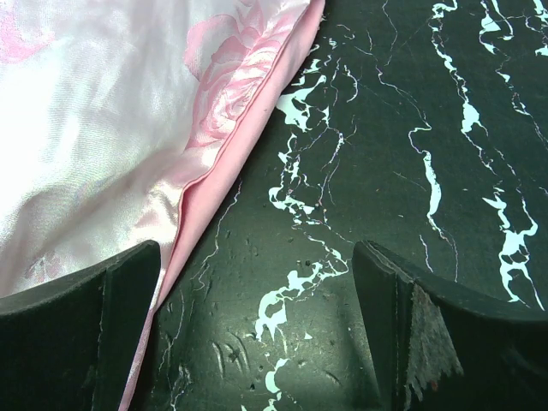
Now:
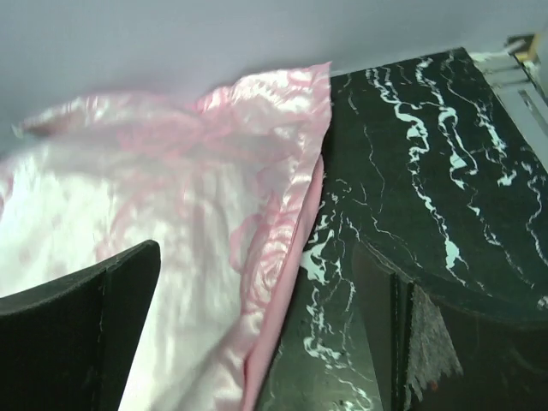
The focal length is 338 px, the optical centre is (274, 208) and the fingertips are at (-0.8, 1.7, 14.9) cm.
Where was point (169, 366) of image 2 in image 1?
[65, 152]
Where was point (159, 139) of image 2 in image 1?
out of view
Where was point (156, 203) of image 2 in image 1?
out of view
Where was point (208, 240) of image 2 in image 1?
[157, 19]
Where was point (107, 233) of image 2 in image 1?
out of view
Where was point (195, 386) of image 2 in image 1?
[107, 204]
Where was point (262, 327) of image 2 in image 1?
[215, 160]
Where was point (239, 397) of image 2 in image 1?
[170, 239]
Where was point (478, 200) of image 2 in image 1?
[509, 67]
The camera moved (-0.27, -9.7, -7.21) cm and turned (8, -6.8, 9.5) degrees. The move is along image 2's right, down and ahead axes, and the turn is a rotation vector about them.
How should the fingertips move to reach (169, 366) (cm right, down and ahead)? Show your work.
In image 1: (65, 152)
Lens distortion: small
With the camera's turn undone = (65, 152) rotated by (-8, 6.8, -9.5) degrees = (116, 231)
Parallax in y = 231 - 366 = -135 px
Pixels from centre = 231 - 208 = 23 px
Depth = (focal length × move down - pixels from centre × move ahead) / parallax = (338 × (-9.7) - 23 × (-7.21)) / (-135) = (-3278.6 - (-165.83)) / (-135) = -3112.77 / (-135) = 23.1 cm
Right of the camera ≈ -7.3 cm
Down from the camera ≈ 10.8 cm
Offset = (right, down, depth) - fingertips = (-7.3, 10.8, 23.1) - (-0.8, 1.7, 14.9) = (-6.5, 9.1, 8.2) cm
Between the fingers? no
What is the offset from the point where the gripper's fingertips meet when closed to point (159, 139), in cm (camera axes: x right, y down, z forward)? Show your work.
In image 1: out of view, so can't triangulate
Depth by eye ≈ 37.1 cm
Right of the camera = (x - centre x) × depth / focal length = (159 - 274) × 37.1 / 338 = -12.6 cm
Down from the camera = (y - centre y) × depth / focal length = (139 - 208) × 37.1 / 338 = -7.6 cm
Offset = (right, down, depth) - fingertips = (-12.6, -7.6, 37.1) - (-0.8, 1.7, 14.9) = (-11.8, -9.3, 22.2) cm
Between the fingers? no
